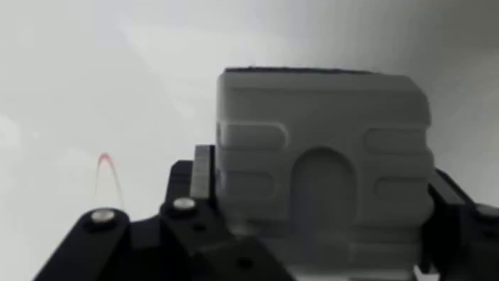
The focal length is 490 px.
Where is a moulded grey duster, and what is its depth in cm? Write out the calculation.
Pixel: (322, 130)
Endpoints: (213, 167), (428, 181)
Apparent size = √((428 − 213)² + (181 − 167)²) = 215 px
Physical size ≈ 6.0 cm
Distance from the camera = focal length × physical size / apparent size = 490 × 6.0 / 215 = 13.7 cm
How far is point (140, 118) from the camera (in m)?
0.260
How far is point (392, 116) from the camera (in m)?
0.137
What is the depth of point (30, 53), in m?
0.265
